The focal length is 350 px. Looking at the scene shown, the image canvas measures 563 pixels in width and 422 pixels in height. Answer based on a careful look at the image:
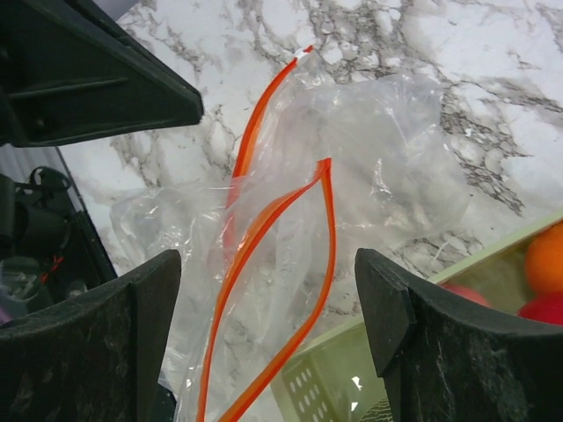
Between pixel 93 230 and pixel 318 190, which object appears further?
pixel 93 230

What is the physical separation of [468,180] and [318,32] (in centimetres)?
24.0

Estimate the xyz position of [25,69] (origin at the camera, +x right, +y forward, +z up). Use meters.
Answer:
(-0.112, 0.149, 0.063)

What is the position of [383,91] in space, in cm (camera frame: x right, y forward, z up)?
(9.5, 32.6, 11.4)

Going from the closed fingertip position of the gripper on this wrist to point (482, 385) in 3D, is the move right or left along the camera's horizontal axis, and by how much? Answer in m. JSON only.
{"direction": "right", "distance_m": 0.041}

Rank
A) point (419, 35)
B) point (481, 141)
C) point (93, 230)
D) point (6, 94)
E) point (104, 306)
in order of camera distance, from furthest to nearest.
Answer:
point (93, 230)
point (419, 35)
point (481, 141)
point (6, 94)
point (104, 306)

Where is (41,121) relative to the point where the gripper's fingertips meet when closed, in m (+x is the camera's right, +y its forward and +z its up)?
(-0.108, 0.013, 0.061)

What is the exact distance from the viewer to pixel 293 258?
13.85 inches

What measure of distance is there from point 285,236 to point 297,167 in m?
0.076

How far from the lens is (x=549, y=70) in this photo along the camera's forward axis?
0.325 m

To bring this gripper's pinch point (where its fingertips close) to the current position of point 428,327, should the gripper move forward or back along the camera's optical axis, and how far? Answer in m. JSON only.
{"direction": "back", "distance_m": 0.072}

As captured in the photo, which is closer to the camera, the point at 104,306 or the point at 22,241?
the point at 104,306

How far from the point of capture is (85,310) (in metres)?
0.082

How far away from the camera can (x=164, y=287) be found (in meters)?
0.127

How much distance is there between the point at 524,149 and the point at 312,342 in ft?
0.856

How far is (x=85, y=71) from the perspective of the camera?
15.1 cm

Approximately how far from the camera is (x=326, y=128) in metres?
0.374

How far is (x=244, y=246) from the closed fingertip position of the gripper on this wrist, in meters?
0.070

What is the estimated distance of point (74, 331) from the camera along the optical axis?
72 millimetres

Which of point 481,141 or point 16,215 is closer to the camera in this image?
point 481,141

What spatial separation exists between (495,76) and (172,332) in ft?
1.384

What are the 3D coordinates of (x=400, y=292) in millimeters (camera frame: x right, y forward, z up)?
(32, 95, -22)

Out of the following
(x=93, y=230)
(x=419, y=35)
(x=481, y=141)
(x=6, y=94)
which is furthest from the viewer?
(x=93, y=230)

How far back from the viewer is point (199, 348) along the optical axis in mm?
353

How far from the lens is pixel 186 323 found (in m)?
0.368

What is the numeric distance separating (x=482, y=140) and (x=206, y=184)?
11.45 inches

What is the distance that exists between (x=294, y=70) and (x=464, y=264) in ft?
0.939
